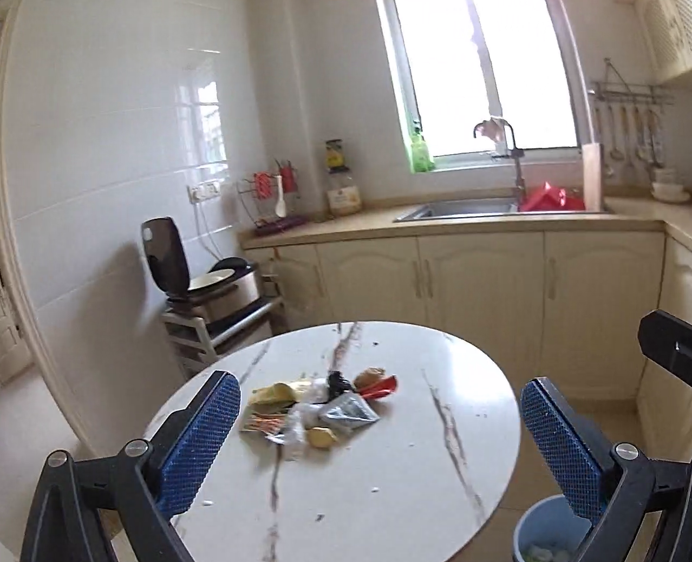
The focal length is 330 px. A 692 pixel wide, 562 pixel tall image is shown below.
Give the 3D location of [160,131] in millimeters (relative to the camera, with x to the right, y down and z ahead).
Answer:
(-718, -564, 1096)

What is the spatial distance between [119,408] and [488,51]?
2.020m

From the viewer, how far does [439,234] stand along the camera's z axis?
101.1 cm

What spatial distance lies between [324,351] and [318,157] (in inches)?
47.37

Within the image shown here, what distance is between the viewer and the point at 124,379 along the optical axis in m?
0.965

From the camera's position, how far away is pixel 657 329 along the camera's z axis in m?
0.087

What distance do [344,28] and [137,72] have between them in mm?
989

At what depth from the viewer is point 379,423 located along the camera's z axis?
1.247 ft

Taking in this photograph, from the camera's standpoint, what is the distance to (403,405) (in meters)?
0.402

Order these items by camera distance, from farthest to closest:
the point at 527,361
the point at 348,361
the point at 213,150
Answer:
the point at 213,150 → the point at 527,361 → the point at 348,361

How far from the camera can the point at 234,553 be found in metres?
0.229

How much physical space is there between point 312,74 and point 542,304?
146.5 centimetres

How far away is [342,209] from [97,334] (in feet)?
3.776

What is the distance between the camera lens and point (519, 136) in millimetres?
1281

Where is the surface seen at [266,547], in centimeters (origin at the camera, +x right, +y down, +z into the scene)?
(-7.7, 23.6, 23.5)

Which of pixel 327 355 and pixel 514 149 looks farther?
pixel 514 149

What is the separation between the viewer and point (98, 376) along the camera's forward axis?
885mm

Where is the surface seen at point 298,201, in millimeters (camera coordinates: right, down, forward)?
(-224, -370, 1579)

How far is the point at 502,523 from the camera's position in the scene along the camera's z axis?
2.371ft

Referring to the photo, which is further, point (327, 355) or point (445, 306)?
point (445, 306)

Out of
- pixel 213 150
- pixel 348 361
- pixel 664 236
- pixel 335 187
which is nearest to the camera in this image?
pixel 348 361

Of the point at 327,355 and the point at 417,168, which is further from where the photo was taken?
the point at 417,168

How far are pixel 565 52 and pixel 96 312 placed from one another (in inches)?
80.46
